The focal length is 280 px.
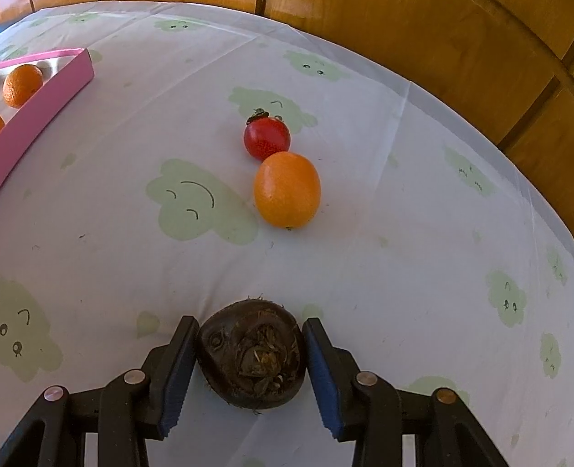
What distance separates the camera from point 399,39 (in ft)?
0.87

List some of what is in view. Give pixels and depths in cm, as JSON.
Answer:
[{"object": "dark fruit", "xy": [252, 355], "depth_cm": 9.2}]

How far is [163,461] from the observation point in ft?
0.27

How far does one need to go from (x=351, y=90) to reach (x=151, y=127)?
17.5cm

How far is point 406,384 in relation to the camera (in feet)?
0.40

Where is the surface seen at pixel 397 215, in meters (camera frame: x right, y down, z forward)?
(0.072, -0.012, 0.171)

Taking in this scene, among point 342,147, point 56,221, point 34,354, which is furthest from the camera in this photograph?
point 342,147

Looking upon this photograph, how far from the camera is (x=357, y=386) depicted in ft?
0.24

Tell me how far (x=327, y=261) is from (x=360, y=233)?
29 millimetres

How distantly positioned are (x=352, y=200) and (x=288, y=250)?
55 millimetres

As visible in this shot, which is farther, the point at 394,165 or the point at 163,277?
the point at 394,165

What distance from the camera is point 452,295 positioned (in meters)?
0.15

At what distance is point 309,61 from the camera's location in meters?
0.24

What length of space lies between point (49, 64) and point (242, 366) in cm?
29.2

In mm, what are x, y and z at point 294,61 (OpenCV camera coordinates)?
(13, -166, 234)

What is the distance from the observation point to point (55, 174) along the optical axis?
127 millimetres

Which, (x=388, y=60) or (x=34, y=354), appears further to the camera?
(x=388, y=60)

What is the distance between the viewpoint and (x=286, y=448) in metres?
0.10
